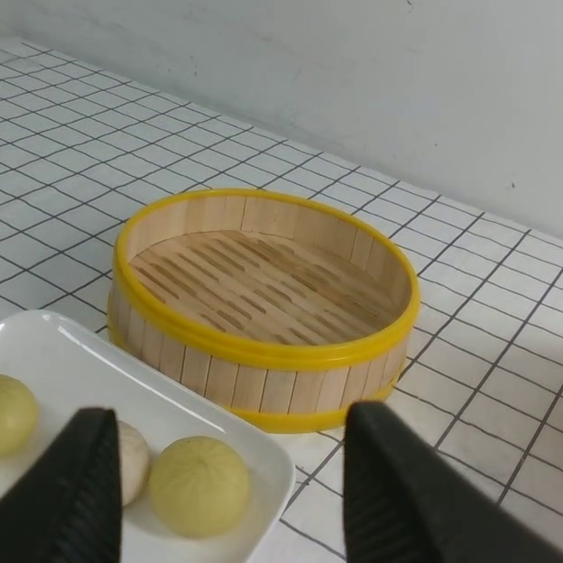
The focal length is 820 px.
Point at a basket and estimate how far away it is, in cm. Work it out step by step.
Position in the image: (266, 293)
Edges: (121, 230), (401, 369)
Apparent span = √((401 − 121)² + (369 − 230)²) = 313 px
True span ≈ 22.3 cm
Depth = focal length × true span ÷ apparent span = 820 × 22.3 ÷ 313 = 58.4 cm
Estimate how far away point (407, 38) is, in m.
0.853
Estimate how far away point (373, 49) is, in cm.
88.1
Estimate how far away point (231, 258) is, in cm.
65.8
